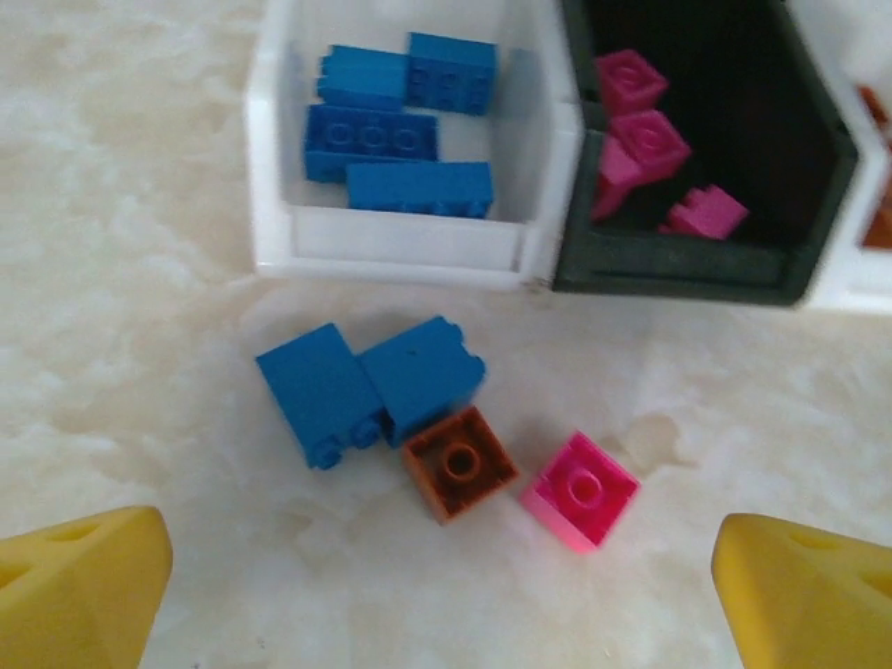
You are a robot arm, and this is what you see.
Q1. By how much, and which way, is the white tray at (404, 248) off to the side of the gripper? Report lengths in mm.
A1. It's 15 mm to the left.

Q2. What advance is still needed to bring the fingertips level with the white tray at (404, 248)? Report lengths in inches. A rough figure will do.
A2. 6 in ahead.

